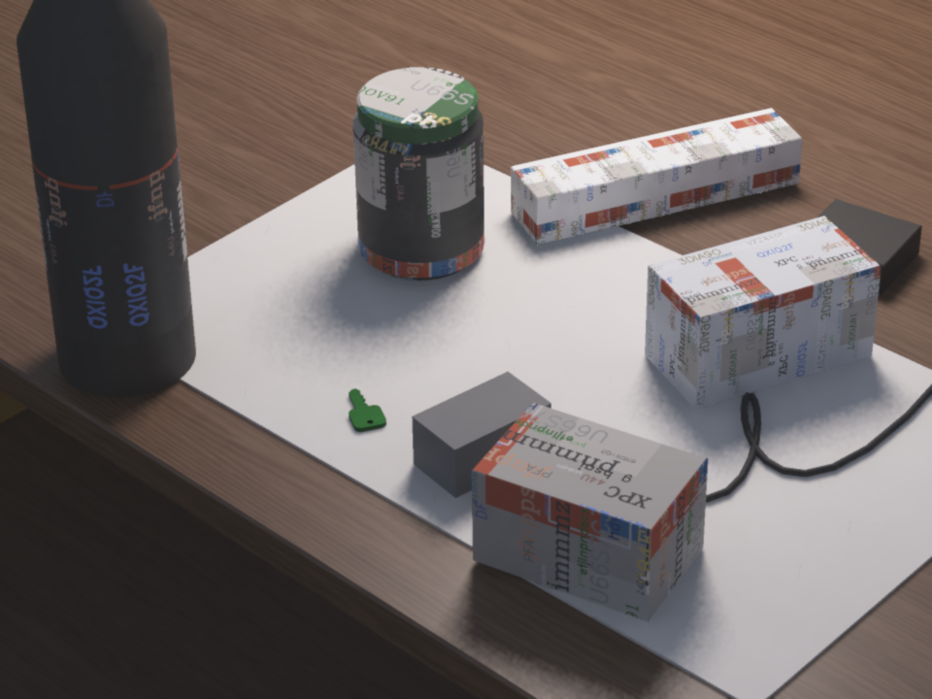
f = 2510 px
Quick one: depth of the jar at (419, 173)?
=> 1.6 metres
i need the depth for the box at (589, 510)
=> 1.4 metres
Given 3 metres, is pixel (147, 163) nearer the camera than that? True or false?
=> true
